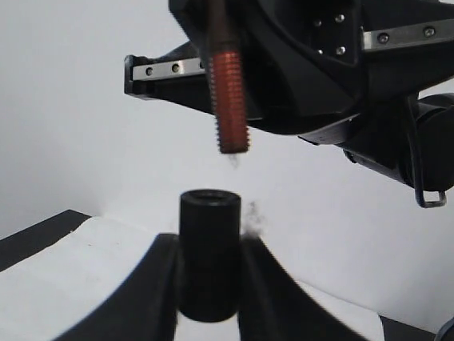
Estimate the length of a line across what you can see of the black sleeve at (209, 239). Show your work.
True size ≈ 3.5 cm
Edge pixels: (209, 189), (211, 322)
Apparent size = √((211 − 209)² + (322 − 189)²) = 133 px
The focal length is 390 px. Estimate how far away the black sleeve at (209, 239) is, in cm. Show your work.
Depth = focal length × true size ÷ apparent size = 390 × 3.5 ÷ 133 = 10.3 cm
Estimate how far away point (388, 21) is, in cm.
13.8
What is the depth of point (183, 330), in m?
0.559
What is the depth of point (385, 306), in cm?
67.1
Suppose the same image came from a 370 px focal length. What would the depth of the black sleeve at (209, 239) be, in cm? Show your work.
Depth = focal length × true size ÷ apparent size = 370 × 3.5 ÷ 133 = 9.7 cm
